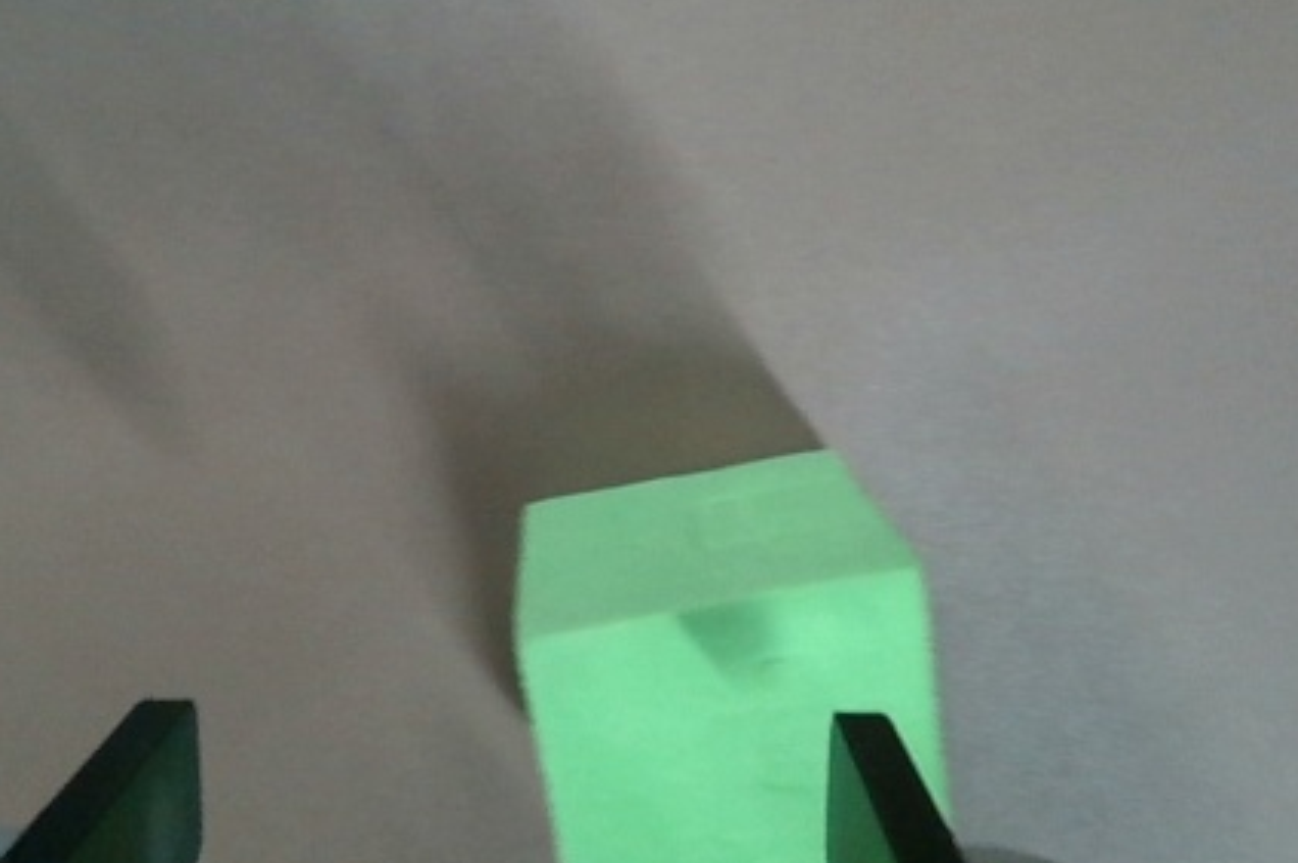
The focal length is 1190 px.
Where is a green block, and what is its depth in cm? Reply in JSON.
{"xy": [705, 613], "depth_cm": 17.2}
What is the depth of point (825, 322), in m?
0.226
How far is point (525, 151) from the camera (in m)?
0.219
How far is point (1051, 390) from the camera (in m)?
0.228
